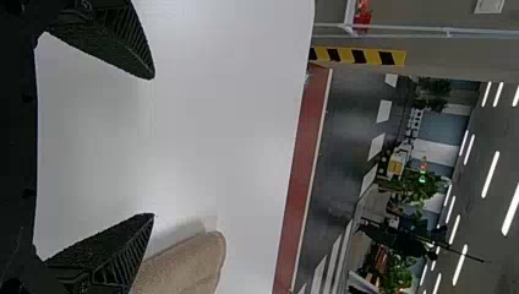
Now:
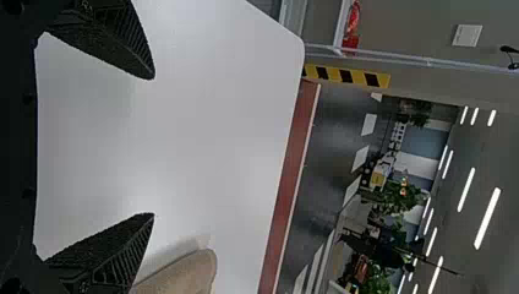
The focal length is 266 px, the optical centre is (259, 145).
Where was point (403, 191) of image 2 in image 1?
[422, 179]
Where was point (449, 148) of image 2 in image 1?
[470, 133]
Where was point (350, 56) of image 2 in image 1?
[362, 34]
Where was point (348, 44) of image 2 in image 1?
[360, 21]
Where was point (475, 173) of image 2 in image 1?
[500, 157]
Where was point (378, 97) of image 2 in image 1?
[393, 81]
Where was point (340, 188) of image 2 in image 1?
[357, 177]
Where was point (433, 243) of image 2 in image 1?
[457, 230]
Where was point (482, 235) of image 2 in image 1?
[510, 221]
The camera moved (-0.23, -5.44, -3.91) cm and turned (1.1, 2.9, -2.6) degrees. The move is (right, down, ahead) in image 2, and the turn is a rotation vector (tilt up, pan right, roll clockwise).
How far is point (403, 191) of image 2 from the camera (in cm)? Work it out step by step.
Same point in image 1: (422, 179)
Lens distortion: small
With the camera's turn undone = (422, 179) rotated by (-1.1, -2.9, 2.6) degrees = (403, 190)
Shift in y = 190 - 191 = -1 px, too small to triangulate
Depth by eye: about 836.8 cm
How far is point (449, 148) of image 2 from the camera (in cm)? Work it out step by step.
Same point in image 1: (470, 133)
Lens distortion: small
With the camera's turn undone = (470, 133) rotated by (-1.1, -2.9, 2.6) degrees = (449, 147)
Shift in y = 147 - 148 = -1 px, too small to triangulate
Depth by eye: about 1070.4 cm
